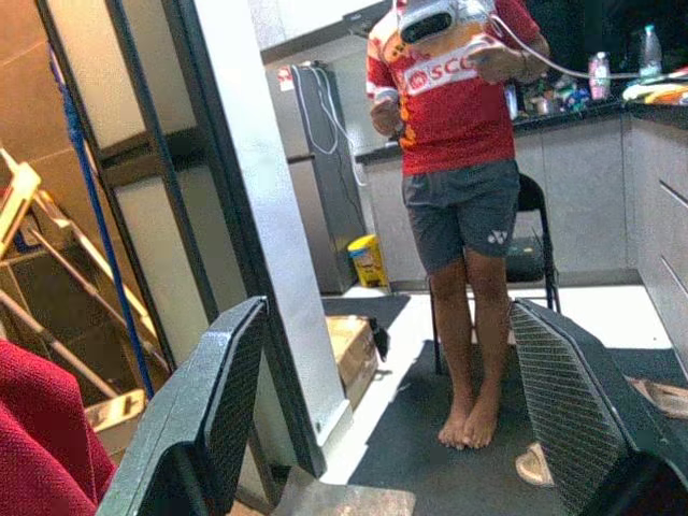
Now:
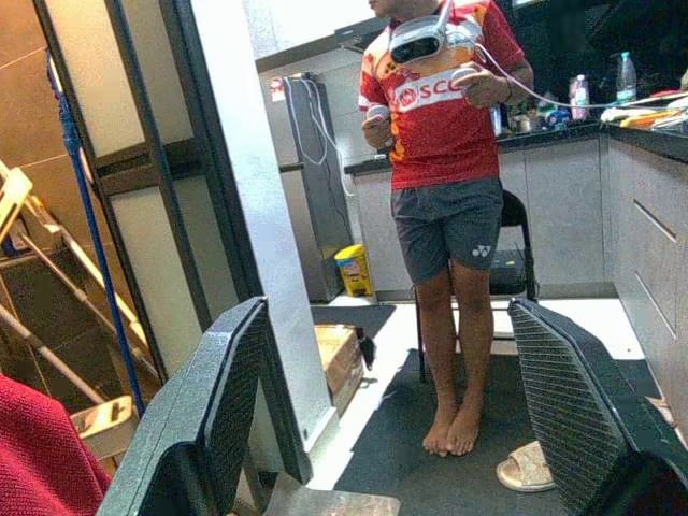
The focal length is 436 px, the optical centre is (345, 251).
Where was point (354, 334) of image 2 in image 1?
[367, 326]
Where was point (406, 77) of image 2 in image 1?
[416, 59]
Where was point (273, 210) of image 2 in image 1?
[281, 199]
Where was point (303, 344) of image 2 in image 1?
[314, 337]
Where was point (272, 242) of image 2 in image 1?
[280, 232]
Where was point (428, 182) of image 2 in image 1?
[439, 167]
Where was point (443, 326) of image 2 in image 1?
[458, 316]
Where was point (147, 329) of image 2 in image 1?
[157, 322]
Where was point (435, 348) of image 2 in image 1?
[451, 339]
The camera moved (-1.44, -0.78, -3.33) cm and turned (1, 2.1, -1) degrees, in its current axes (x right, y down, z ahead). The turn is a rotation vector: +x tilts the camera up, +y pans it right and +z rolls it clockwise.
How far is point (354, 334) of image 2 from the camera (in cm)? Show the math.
In image 1: (367, 326)
Lens distortion: small
With the camera's turn undone = (367, 326) rotated by (-1, -2.1, 1) degrees = (350, 334)
Shift in x = 350 - 354 = -4 px, too small to triangulate
Depth ≈ 160.3 cm
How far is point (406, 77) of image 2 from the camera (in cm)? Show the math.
In image 1: (416, 59)
Lens distortion: small
With the camera's turn undone = (416, 59) rotated by (-1, -2.1, 1) degrees = (402, 70)
Shift in y = 70 - 77 = -7 px, too small to triangulate
Depth ≈ 123.6 cm
